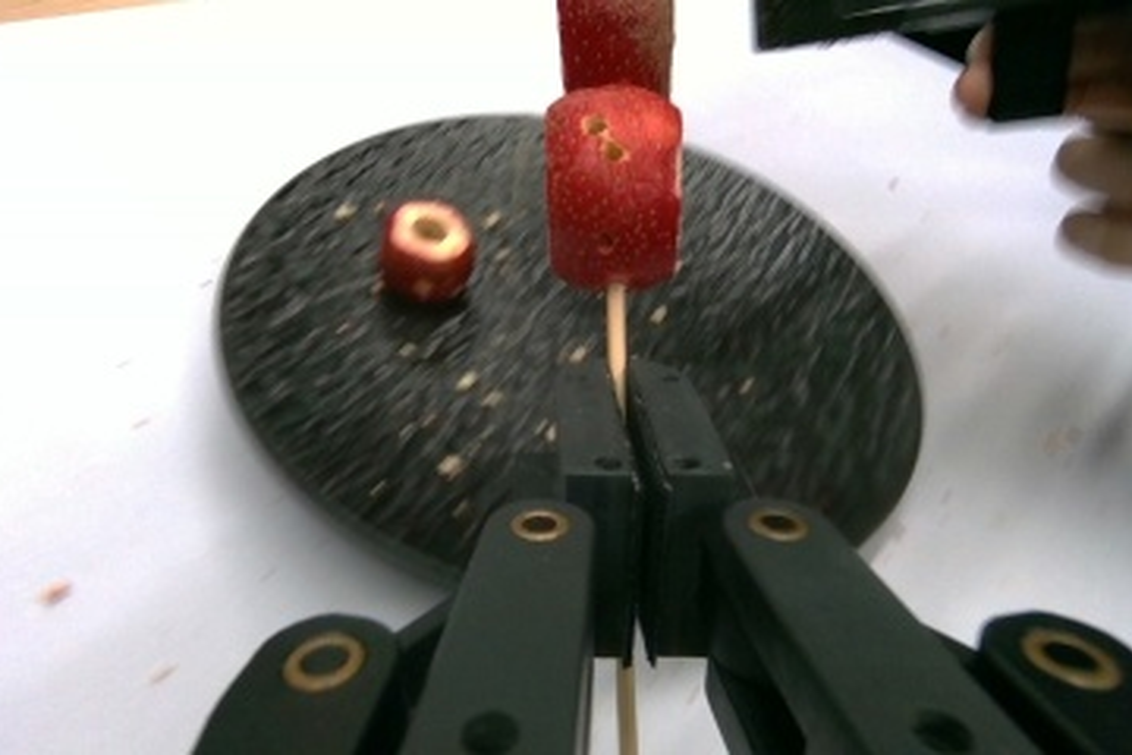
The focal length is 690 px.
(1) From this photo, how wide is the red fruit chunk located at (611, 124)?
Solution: The breadth of the red fruit chunk located at (611, 124) is about 0.7 inches.
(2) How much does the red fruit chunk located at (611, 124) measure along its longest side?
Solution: The true length of the red fruit chunk located at (611, 124), not its pixel size, is 0.9 inches.
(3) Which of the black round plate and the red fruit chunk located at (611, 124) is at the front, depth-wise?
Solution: The nearer to the camera, of the black round plate and the red fruit chunk located at (611, 124), is the red fruit chunk.
